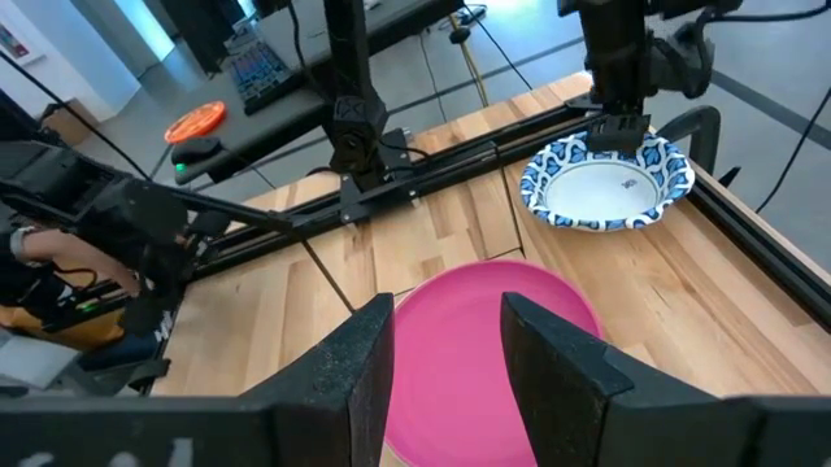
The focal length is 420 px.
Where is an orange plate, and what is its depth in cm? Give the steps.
Location: (200, 121)
Edges: (166, 141), (225, 107)
Size in pixels = sqrt((225 - 166)^2 + (141 - 107)^2) = 68 px
Actual size ≈ 15.5 cm
Depth = focal length * actual size / size in pixels = 420 * 15.5 / 68 = 95.7 cm
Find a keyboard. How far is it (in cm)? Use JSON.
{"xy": [261, 73], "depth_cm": 104.2}
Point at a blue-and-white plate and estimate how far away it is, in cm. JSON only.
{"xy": [599, 192], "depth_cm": 53.4}
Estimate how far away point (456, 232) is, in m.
0.573
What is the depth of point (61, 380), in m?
0.997
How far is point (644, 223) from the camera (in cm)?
43.3
